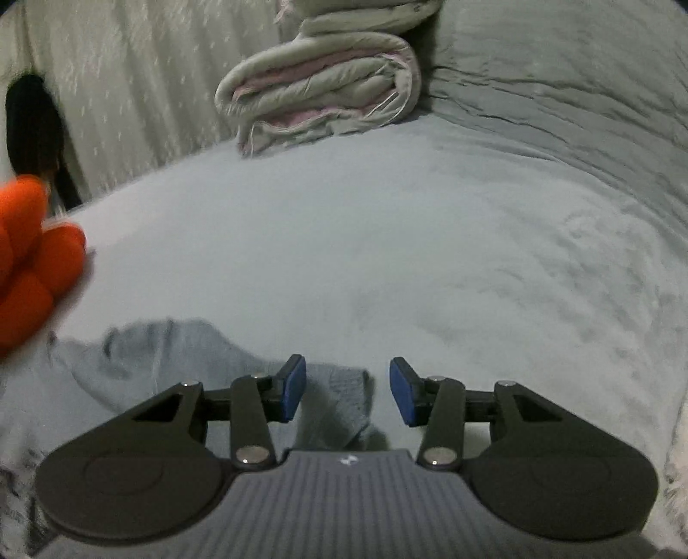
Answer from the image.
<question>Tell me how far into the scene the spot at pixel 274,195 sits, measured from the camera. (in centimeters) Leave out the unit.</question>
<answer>47.2</answer>
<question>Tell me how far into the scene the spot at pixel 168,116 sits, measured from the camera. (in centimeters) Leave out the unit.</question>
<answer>164.8</answer>
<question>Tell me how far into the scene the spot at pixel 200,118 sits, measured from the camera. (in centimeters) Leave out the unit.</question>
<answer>173.6</answer>
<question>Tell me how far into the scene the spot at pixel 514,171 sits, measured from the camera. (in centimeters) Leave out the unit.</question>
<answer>34.1</answer>
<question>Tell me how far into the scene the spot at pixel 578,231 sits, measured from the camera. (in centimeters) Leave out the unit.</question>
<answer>23.2</answer>
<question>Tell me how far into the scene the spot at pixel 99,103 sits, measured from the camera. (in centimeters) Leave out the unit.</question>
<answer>140.7</answer>
